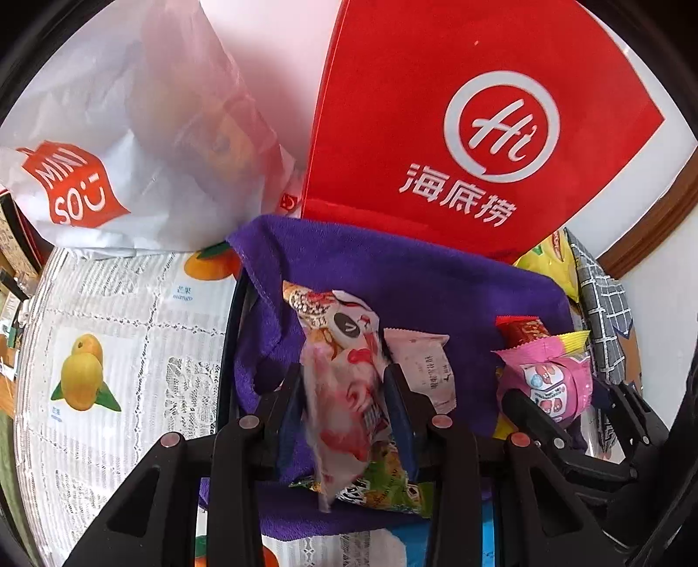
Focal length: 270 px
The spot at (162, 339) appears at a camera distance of 16.5 cm.
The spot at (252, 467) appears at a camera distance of 6.1 cm.
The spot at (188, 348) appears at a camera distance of 16.8 cm.
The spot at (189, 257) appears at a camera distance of 19.7 cm.
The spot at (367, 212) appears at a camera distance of 20.0 cm.
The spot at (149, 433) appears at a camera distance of 13.4 cm.
